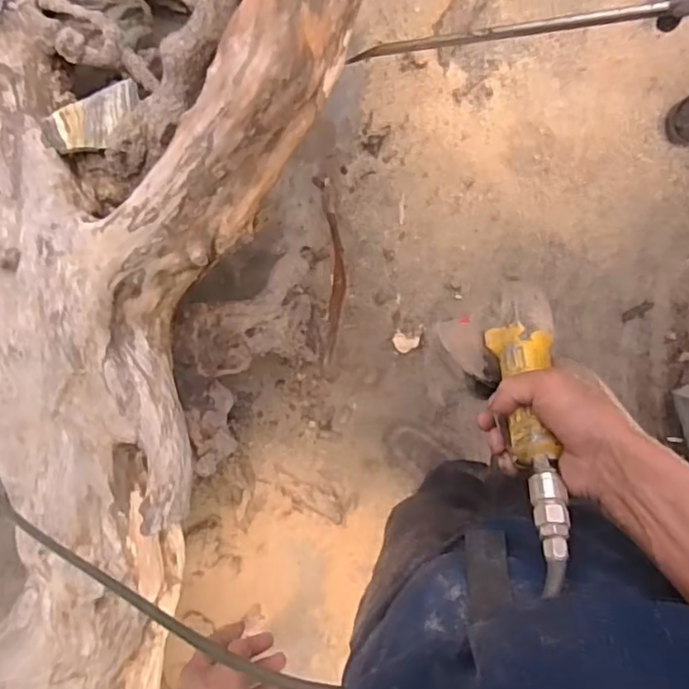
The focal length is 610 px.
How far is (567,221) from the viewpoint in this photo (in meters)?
1.28

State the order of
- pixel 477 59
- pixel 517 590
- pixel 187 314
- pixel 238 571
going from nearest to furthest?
pixel 517 590, pixel 187 314, pixel 477 59, pixel 238 571

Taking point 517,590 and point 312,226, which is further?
point 312,226

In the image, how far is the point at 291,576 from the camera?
141.7 cm

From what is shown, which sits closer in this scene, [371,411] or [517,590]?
[517,590]

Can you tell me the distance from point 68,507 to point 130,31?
2.630 feet

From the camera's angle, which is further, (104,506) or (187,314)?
(187,314)

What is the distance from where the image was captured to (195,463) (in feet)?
3.62

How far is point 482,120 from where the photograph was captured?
128.9 centimetres

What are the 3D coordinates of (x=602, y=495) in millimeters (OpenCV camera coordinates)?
(180, 105, 428)

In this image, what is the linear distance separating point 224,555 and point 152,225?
0.89 m

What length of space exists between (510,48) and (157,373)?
97.3cm

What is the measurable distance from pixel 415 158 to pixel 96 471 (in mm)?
881

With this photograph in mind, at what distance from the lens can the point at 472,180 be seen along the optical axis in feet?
4.27

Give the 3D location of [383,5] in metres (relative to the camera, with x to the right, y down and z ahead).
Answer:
(0.084, -0.722, 1.303)

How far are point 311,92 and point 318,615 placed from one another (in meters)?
1.15

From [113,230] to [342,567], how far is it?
3.050ft

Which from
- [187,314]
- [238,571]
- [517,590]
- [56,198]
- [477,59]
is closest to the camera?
[517,590]

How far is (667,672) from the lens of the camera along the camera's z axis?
0.27 metres

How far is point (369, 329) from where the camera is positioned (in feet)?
4.42

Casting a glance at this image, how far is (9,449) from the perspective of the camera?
0.92m

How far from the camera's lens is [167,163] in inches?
31.01

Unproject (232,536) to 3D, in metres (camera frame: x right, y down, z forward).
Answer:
(-0.258, 0.442, 1.410)
